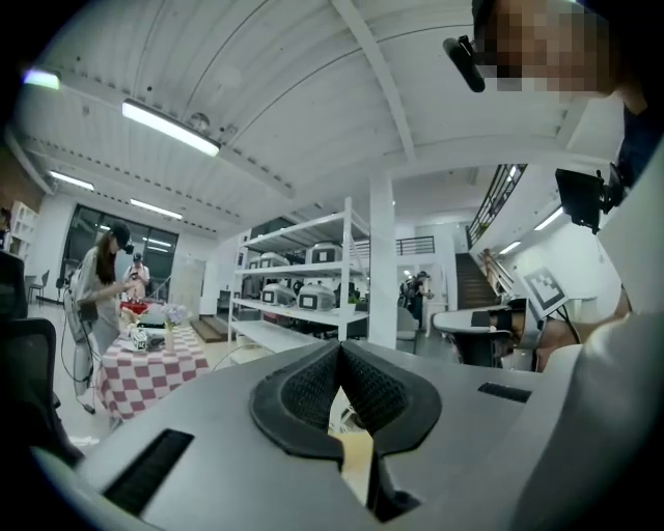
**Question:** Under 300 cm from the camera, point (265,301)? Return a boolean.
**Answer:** True

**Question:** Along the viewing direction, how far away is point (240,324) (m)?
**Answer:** 2.06

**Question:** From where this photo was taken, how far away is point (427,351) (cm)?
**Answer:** 221

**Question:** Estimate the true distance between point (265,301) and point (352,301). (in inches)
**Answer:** 42

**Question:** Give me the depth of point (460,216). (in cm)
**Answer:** 570

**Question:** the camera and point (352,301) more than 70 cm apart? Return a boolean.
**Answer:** True

